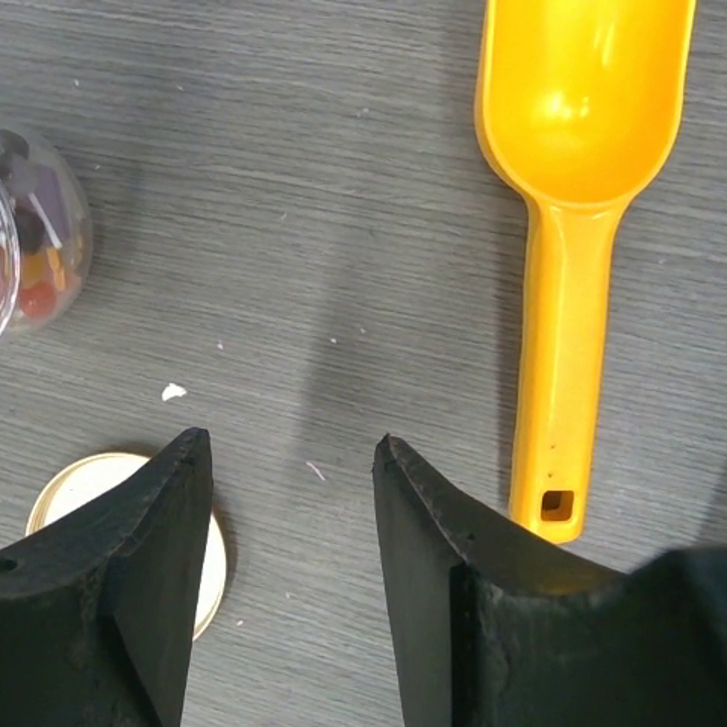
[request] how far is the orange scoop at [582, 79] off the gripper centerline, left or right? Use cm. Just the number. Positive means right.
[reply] 8.6
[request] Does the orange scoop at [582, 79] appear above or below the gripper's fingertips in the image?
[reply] above
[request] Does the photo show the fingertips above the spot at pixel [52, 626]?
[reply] yes
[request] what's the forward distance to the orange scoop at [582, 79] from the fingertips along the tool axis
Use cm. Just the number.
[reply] 10.7
